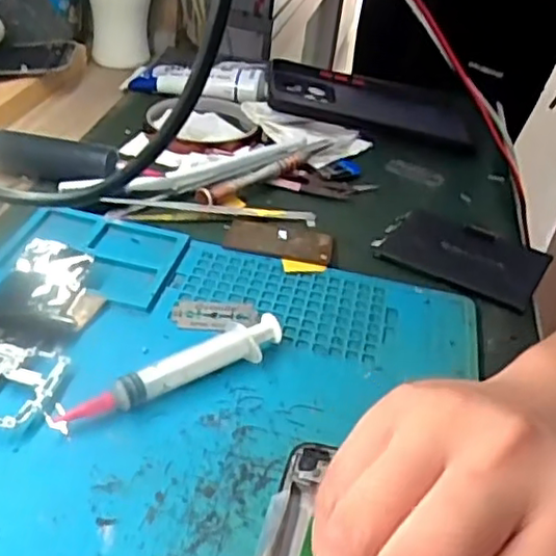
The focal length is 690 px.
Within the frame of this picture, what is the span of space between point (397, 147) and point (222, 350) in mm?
264

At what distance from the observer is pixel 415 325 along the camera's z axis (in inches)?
13.72

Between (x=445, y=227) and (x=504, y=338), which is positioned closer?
(x=504, y=338)

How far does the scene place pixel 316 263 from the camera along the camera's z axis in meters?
0.379

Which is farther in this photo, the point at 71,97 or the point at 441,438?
the point at 71,97

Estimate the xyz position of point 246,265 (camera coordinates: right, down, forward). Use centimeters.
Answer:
(-1.7, -0.7, 37.5)

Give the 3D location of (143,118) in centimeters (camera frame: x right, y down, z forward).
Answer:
(-9.6, -11.4, 49.5)

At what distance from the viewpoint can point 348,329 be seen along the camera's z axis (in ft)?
1.116

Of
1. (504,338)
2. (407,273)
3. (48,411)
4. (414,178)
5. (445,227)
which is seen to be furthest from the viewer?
(414,178)

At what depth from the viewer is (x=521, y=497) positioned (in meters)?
0.175

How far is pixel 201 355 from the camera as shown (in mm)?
300

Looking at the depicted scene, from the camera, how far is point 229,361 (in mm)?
305

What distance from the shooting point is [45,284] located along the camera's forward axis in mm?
328

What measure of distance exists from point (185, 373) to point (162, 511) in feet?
0.210

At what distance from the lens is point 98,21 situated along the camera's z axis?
604 millimetres

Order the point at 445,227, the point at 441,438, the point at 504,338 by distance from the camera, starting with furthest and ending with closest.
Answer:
the point at 445,227
the point at 504,338
the point at 441,438

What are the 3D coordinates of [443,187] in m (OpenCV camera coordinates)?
(0.113, -0.062, 0.477)

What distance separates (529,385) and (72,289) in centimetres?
20.9

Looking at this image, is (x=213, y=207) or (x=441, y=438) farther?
(x=213, y=207)

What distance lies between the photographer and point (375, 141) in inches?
20.09

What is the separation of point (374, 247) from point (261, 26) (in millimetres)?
900

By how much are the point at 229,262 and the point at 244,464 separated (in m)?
0.136

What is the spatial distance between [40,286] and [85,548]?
0.449 feet
